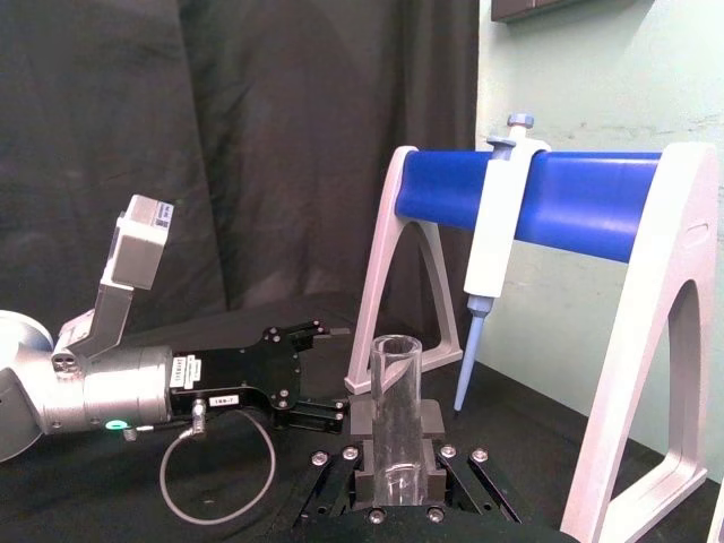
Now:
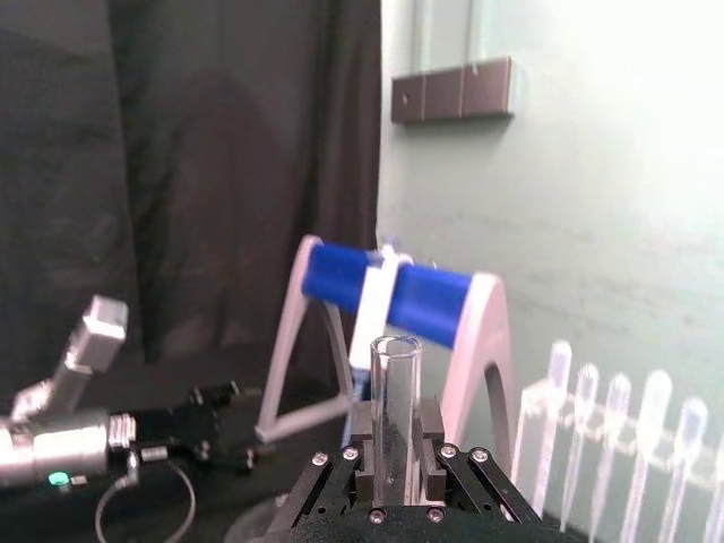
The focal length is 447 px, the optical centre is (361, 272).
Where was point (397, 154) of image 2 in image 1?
[500, 61]
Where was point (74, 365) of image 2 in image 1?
[112, 283]
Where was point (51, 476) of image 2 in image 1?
[108, 423]
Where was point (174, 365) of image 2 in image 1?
[257, 313]
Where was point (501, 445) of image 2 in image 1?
[684, 404]
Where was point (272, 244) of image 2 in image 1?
[355, 179]
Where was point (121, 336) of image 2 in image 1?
[163, 242]
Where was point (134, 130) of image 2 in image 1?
[198, 50]
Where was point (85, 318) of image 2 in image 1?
[119, 220]
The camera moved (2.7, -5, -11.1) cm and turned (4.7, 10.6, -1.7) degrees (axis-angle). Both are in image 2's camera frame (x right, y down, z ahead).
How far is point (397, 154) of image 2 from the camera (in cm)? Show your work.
Match in image 1: (500, 61)
Lens distortion: small
Without the rotation = (500, 61) rotated by (-4.7, -10.6, 1.7) degrees = (415, 114)
Shift in y = 114 - 154 = -40 px
Pixels from centre = 114 - 272 = -158 px
Depth = (focal length × move down - pixels from centre × move ahead) / shift = (447 × (-5) - (-158) × (-11.1)) / (-40) = (-2235 - 1753.8) / (-40) = -3988.8 / (-40) = 99.7 cm
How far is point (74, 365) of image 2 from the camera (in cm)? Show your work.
Match in image 1: (112, 283)
Lens distortion: small
Without the rotation = (112, 283) rotated by (-4.7, -10.6, 1.7) degrees = (-13, 314)
Shift in x = -13 - 74 = -87 px
Pixels from centre = -13 - 361 = -374 px
Depth = (focal length × move right - pixels from centre × move ahead) / shift = (447 × 2.7 - (-374) × (-11.1)) / (-87) = (1206.9 - 4151.4) / (-87) = -2944.5 / (-87) = 33.8 cm
